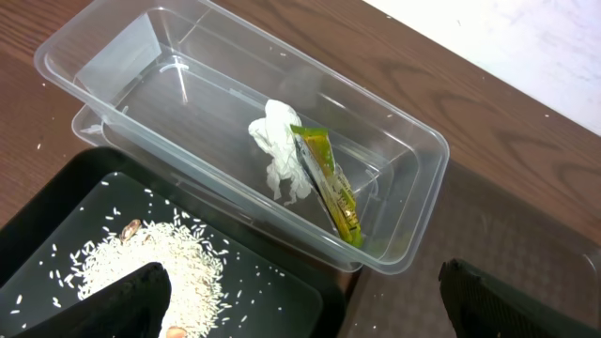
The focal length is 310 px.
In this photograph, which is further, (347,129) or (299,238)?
(347,129)

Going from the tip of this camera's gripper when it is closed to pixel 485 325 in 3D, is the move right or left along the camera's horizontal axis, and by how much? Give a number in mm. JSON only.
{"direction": "right", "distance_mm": 42}

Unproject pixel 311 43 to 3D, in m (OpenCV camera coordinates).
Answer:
(0.012, -0.173, 0.419)

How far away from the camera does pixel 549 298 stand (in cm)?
35.0

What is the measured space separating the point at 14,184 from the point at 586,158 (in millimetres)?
707

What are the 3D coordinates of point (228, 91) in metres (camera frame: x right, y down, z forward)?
(-0.087, -0.092, 0.360)

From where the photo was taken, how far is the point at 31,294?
254 mm

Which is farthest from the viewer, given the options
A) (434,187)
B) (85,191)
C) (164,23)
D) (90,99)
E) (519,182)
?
(519,182)

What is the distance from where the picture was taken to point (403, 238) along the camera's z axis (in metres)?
0.236

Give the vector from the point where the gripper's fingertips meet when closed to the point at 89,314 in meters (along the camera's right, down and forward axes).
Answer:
(-0.045, -0.002, -0.030)

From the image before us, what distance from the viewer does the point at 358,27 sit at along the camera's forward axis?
1.470ft

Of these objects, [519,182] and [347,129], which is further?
[519,182]

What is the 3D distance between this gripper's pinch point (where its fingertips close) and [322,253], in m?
0.217

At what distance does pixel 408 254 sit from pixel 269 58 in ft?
0.696

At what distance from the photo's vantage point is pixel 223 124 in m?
0.345

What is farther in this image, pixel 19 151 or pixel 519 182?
pixel 519 182

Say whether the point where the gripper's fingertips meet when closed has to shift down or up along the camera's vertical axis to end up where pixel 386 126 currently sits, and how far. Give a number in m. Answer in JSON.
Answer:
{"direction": "up", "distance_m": 0.075}

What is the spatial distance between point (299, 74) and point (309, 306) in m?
0.223

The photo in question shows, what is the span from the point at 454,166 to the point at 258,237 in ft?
0.872

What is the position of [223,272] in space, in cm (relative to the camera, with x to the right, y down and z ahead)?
(-7.6, 9.8, 28.9)

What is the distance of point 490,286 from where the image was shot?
0.072 metres

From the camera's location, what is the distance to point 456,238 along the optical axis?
13.94 inches

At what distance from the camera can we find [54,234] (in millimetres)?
272

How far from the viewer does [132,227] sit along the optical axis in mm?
287

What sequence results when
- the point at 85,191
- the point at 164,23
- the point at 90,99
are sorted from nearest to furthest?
the point at 90,99 → the point at 85,191 → the point at 164,23

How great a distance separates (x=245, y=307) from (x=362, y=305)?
0.378 feet

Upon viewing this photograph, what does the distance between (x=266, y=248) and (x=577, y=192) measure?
0.436m
